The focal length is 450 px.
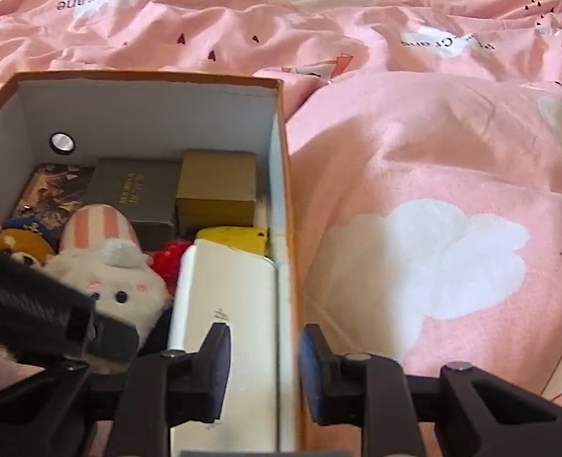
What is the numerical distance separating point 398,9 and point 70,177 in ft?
2.034

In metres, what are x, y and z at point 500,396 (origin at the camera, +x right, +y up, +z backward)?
(0.042, -0.032, -0.077)

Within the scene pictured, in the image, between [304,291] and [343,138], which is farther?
[343,138]

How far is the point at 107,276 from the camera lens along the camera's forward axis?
0.812 feet

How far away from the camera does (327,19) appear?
0.668 metres

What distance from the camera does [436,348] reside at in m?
0.189

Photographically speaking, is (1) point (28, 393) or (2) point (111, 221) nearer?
(1) point (28, 393)

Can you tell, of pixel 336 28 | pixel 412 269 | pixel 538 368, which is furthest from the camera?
pixel 336 28

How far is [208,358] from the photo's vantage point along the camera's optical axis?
0.347ft

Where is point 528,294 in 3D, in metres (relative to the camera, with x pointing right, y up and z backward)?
(0.113, -0.030, -0.190)

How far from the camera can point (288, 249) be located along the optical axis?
0.749ft

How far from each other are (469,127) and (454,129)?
0.086 feet

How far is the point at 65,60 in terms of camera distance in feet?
1.527

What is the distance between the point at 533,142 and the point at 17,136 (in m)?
0.442

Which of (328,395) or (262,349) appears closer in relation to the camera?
(328,395)

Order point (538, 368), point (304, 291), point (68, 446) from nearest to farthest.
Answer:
point (68, 446) → point (538, 368) → point (304, 291)

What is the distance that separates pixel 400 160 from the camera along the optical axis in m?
0.304

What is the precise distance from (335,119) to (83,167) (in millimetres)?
219

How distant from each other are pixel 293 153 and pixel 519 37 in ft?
1.923

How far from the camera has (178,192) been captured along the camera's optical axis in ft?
1.104

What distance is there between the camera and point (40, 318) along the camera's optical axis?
113 millimetres

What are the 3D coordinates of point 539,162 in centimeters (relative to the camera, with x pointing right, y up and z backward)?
(22.2, 5.5, -35.0)

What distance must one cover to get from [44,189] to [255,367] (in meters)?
0.241
